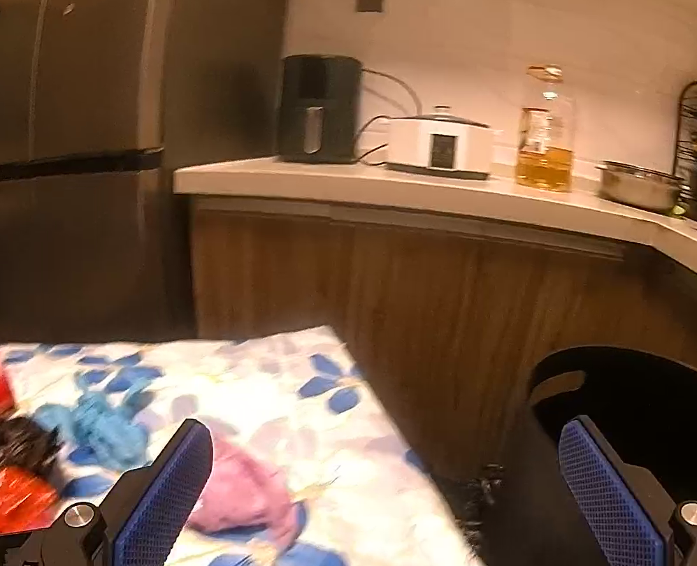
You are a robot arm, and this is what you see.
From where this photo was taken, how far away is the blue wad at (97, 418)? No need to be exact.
Around 11 inches
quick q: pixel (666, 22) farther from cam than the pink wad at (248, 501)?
Yep
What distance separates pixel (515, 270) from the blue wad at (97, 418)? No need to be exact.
Around 29 inches
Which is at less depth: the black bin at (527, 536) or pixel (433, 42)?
The black bin at (527, 536)
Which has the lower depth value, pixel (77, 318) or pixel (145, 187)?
Pixel (145, 187)
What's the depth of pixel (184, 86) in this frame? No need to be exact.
Around 32 inches
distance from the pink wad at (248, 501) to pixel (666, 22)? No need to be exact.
Around 65 inches
